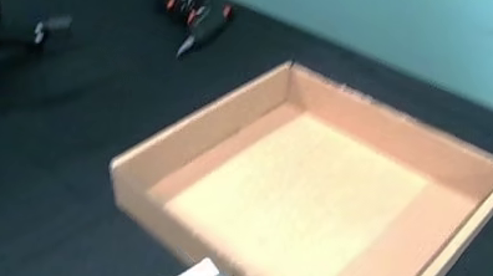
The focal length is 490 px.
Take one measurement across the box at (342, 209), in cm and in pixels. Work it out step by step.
Actual size ~ 20.2 cm
Opposite edges: (193, 114), (444, 274)
Apparent size = sqrt((444 - 193)**2 + (274 - 114)**2) = 298 px
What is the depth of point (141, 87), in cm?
49.1
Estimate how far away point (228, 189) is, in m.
0.378
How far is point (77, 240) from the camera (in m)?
0.342
